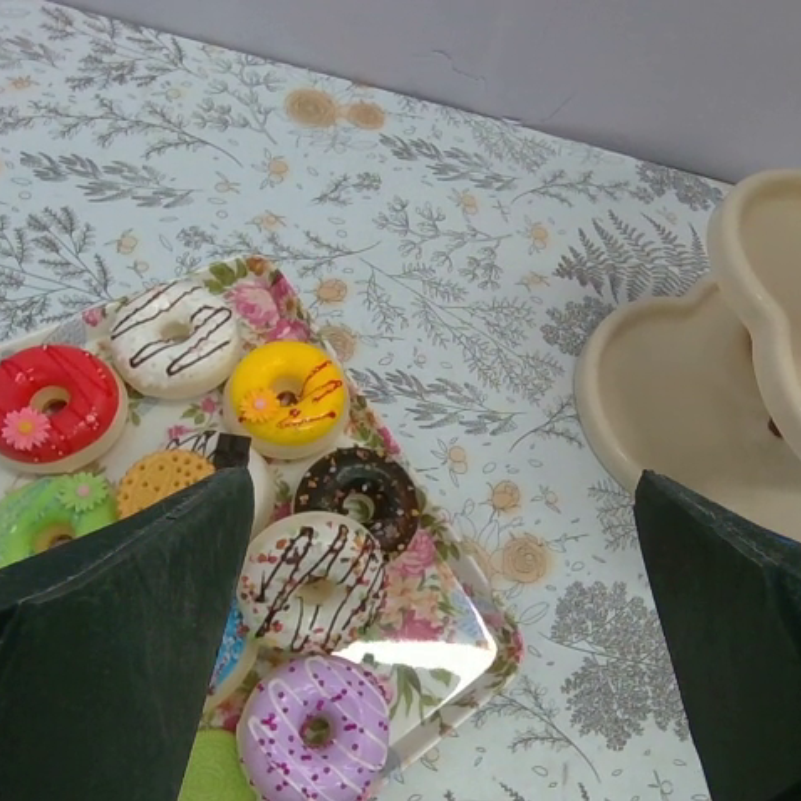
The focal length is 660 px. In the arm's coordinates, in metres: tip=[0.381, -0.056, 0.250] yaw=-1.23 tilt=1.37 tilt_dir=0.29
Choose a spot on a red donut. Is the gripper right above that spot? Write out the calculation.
Red donut: pixel (52, 406)
Going straight down, the gripper lands at: (347, 621)
Error right in the picture ~ -0.158 m
Error up in the picture ~ 0.103 m
Picture right, in the arm's axes = (cos(yaw), sin(yaw)) = (cos(-1.23), sin(-1.23)) = (0.334, -0.942)
Picture up, in the arm's axes = (-sin(yaw), cos(yaw)) = (0.942, 0.334)
Move = error right * picture right + error up * picture up = -0.158 * (0.334, -0.942) + 0.103 * (0.942, 0.334) = (0.044, 0.183) m
Target = tip + move = (0.381, -0.056) + (0.044, 0.183) = (0.425, 0.127) m
Length of the move = sqrt(0.044**2 + 0.183**2) = 0.188 m
Lined up (within 0.02 m)? 0.188 >= 0.02, so no
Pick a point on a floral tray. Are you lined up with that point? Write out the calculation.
Floral tray: pixel (443, 649)
Going straight down, the gripper lands at: (347, 621)
Error right in the picture ~ 0.057 m
Error up in the picture ~ -0.004 m
Picture right, in the arm's axes = (cos(yaw), sin(yaw)) = (cos(-1.23), sin(-1.23)) = (0.334, -0.942)
Picture up, in the arm's axes = (-sin(yaw), cos(yaw)) = (0.942, 0.334)
Move = error right * picture right + error up * picture up = 0.057 * (0.334, -0.942) + (-0.004) * (0.942, 0.334) = (0.015, -0.055) m
Target = tip + move = (0.381, -0.056) + (0.015, -0.055) = (0.396, -0.111) m
Length of the move = sqrt(0.015**2 + (-0.055)**2) = 0.057 m
Lined up (within 0.02 m)? 0.057 >= 0.02, so no
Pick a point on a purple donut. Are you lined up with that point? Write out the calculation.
Purple donut: pixel (314, 729)
Going straight down, the gripper lands at: (347, 621)
Error right in the picture ~ -0.008 m
Error up in the picture ~ -0.045 m
Picture right, in the arm's axes = (cos(yaw), sin(yaw)) = (cos(-1.23), sin(-1.23)) = (0.334, -0.942)
Picture up, in the arm's axes = (-sin(yaw), cos(yaw)) = (0.942, 0.334)
Move = error right * picture right + error up * picture up = -0.008 * (0.334, -0.942) + (-0.045) * (0.942, 0.334) = (-0.045, -0.007) m
Target = tip + move = (0.381, -0.056) + (-0.045, -0.007) = (0.336, -0.063) m
Length of the move = sqrt((-0.045)**2 + (-0.007)**2) = 0.046 m
Lined up (within 0.02 m)? 0.046 >= 0.02, so no
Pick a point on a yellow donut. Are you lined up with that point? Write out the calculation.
Yellow donut: pixel (287, 394)
Going straight down, the gripper lands at: (347, 621)
Error right in the picture ~ -0.041 m
Error up in the picture ~ 0.122 m
Picture right, in the arm's axes = (cos(yaw), sin(yaw)) = (cos(-1.23), sin(-1.23)) = (0.334, -0.942)
Picture up, in the arm's axes = (-sin(yaw), cos(yaw)) = (0.942, 0.334)
Move = error right * picture right + error up * picture up = -0.041 * (0.334, -0.942) + 0.122 * (0.942, 0.334) = (0.101, 0.079) m
Target = tip + move = (0.381, -0.056) + (0.101, 0.079) = (0.482, 0.023) m
Length of the move = sqrt(0.101**2 + 0.079**2) = 0.128 m
Lined up (within 0.02 m)? 0.128 >= 0.02, so no
